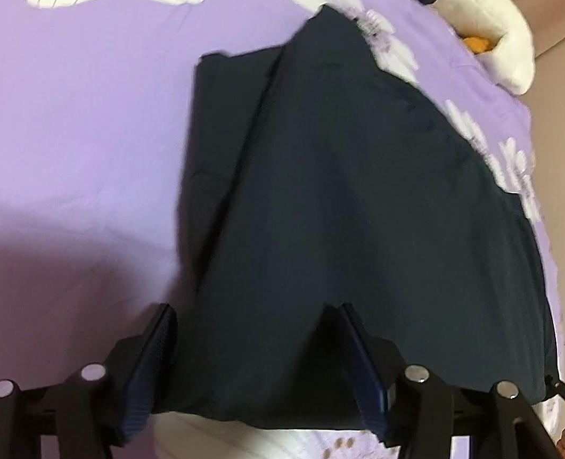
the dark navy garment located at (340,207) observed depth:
16.8 centimetres
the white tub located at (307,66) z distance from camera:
white tub not visible
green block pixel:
green block not visible
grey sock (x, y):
grey sock not visible
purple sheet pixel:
(5,144)
